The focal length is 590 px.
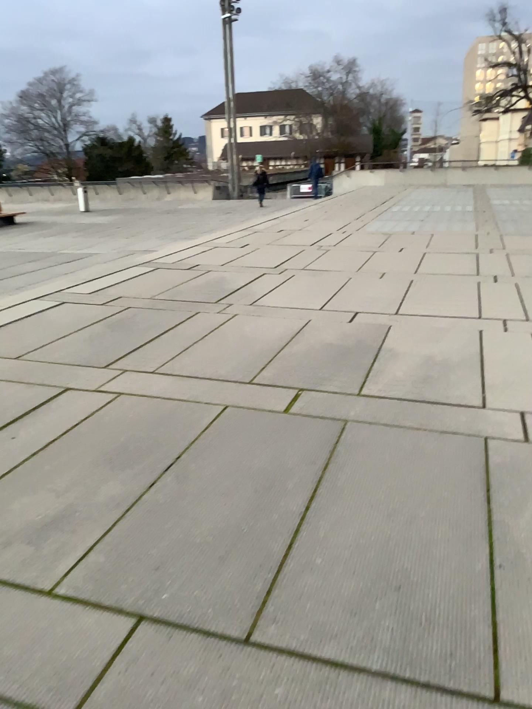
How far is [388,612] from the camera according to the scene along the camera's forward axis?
1979 mm

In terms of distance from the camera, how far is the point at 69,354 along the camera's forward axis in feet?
15.0

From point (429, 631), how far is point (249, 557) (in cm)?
71

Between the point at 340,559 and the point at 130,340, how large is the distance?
3.11 m

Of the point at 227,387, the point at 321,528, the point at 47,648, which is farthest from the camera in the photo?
the point at 227,387

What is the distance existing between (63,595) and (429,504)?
1542 mm

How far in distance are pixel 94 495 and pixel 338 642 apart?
1330 mm

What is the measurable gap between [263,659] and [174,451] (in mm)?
1434

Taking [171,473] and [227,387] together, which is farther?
[227,387]

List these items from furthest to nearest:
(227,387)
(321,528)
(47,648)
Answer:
(227,387), (321,528), (47,648)

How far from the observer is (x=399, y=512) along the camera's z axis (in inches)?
100

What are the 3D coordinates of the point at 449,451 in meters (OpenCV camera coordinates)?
(0.96, 0.55, 3.07)

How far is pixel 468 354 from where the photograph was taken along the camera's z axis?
14.7ft

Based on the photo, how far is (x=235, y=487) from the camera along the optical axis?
2742 millimetres

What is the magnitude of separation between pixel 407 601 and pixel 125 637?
3.13ft

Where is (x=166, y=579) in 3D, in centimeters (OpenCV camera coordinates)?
(-36, 85, 214)

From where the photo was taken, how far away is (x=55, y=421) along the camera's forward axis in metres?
3.47

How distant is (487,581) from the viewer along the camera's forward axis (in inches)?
83.3

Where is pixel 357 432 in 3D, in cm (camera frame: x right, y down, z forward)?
(52, 48, 331)

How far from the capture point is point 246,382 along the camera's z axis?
4.03 meters

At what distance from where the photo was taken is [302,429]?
3.34 m

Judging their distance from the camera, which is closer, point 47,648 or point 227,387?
point 47,648
